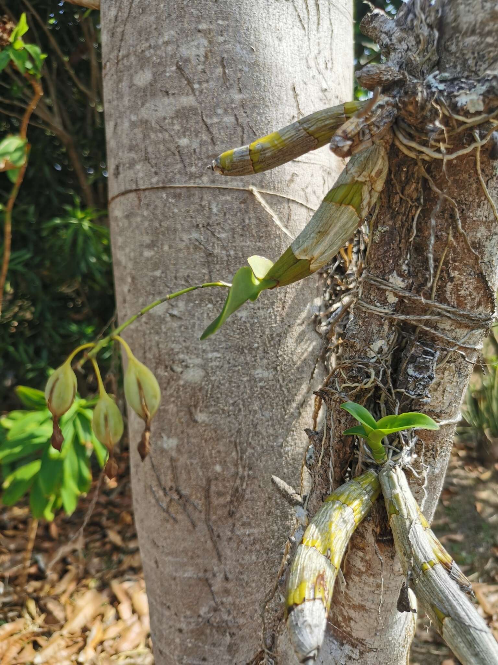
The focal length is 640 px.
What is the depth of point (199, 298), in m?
0.552
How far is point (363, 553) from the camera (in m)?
0.434
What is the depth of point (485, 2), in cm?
36.2
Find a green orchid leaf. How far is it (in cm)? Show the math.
Pixel: (238, 296)
Opposite edges: (201, 339), (255, 276)
Size in pixels = √((255 - 201)² + (339 - 276)²) = 83 px
True size ≈ 5.0 cm
Depth = focal length · true size / size in pixels = 640 · 5.0 / 83 = 38.6 cm
